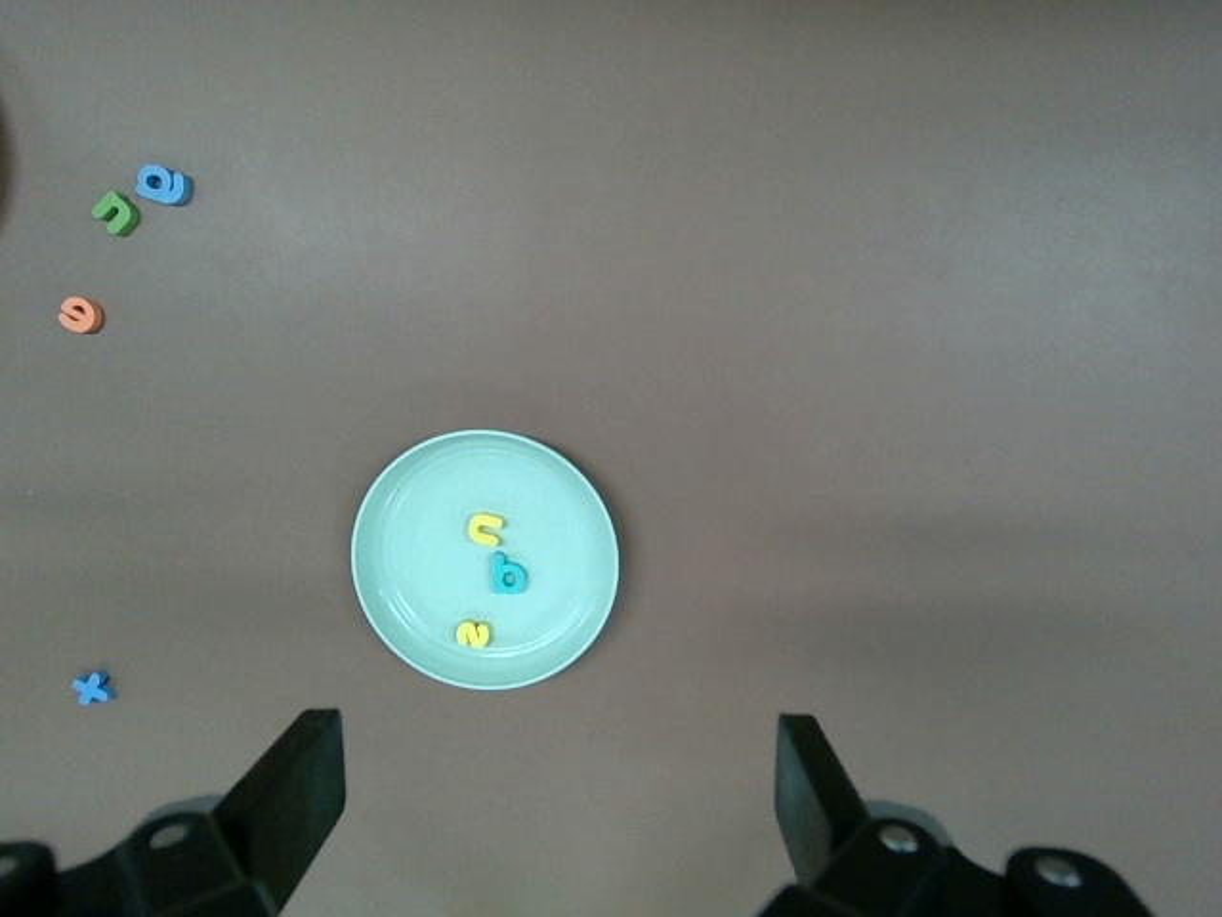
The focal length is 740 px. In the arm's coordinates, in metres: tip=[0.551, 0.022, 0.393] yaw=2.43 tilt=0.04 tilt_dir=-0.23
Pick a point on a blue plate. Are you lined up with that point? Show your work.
Blue plate: at (426, 577)
Going straight down, the gripper lands at: (613, 470)
Offset right in the image ≈ -0.145 m
Offset up in the image ≈ -0.081 m
Image right, in the arm's axes = (cos(yaw), sin(yaw)) = (cos(2.43), sin(2.43)) = (-0.757, 0.653)
Image up, in the arm's axes = (-sin(yaw), cos(yaw)) = (-0.653, -0.757)
Move = offset right × image right + offset up × image up = -0.145 × (-0.757, 0.653) + (-0.081) × (-0.653, -0.757) = (0.163, -0.033) m
Goal = tip + move = (0.551, 0.022) + (0.163, -0.033) = (0.714, -0.011) m
Length of the move = √(0.163² + (-0.033)²) = 0.166 m
Lined up (within 0.02 m)? 0.166 ≥ 0.02, so no
